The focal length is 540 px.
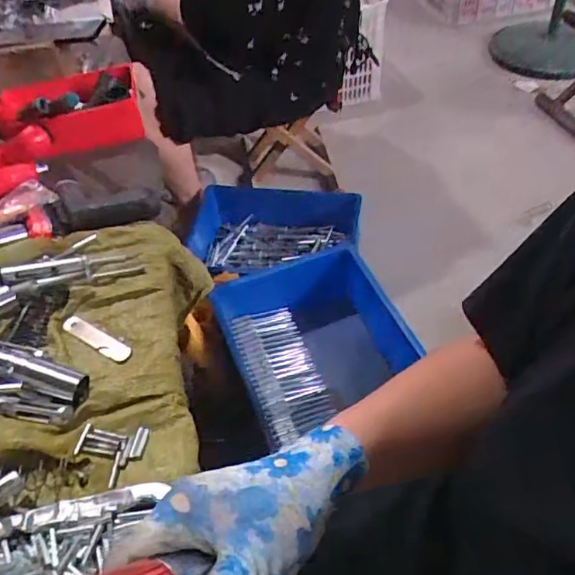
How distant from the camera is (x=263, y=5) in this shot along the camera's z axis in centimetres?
108.6

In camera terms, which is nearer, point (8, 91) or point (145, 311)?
point (145, 311)

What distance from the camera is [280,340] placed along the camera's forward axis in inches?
41.80

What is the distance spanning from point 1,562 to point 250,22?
3.235ft

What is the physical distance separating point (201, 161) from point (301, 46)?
0.513 metres

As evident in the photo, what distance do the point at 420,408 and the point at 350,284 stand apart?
72.2 cm

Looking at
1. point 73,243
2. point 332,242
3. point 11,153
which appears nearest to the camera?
point 73,243

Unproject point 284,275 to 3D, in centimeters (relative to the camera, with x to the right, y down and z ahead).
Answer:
(-0.7, -2.3, 105.0)

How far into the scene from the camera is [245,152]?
177.9cm

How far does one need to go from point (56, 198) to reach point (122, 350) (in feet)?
0.763

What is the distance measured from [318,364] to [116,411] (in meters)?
0.604

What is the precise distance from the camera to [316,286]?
1.086 m

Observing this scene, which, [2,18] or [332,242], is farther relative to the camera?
[332,242]

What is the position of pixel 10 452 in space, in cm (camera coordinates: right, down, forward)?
(-22.7, 13.5, 44.2)

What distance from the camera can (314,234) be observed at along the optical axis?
145.1cm

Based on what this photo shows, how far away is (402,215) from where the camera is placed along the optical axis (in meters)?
1.890

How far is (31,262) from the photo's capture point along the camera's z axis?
1.940ft

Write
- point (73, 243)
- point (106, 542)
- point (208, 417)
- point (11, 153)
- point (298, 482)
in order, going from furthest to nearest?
point (208, 417)
point (11, 153)
point (73, 243)
point (106, 542)
point (298, 482)

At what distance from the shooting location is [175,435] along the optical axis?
46.7cm

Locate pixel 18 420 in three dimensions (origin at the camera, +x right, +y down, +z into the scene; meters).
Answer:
(-0.236, 0.116, 0.473)

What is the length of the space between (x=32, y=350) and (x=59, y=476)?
0.416ft

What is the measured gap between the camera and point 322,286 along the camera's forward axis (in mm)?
1089

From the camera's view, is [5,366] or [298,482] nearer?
[298,482]
